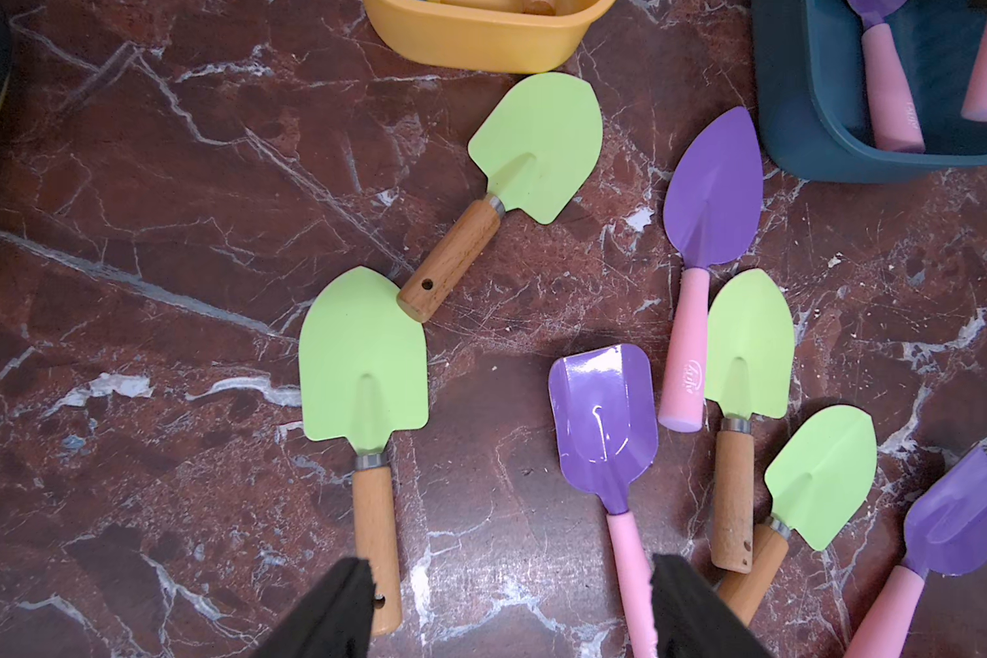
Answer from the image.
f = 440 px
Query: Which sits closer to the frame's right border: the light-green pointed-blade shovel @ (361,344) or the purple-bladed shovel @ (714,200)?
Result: the purple-bladed shovel
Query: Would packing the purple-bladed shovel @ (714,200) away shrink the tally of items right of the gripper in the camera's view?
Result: yes
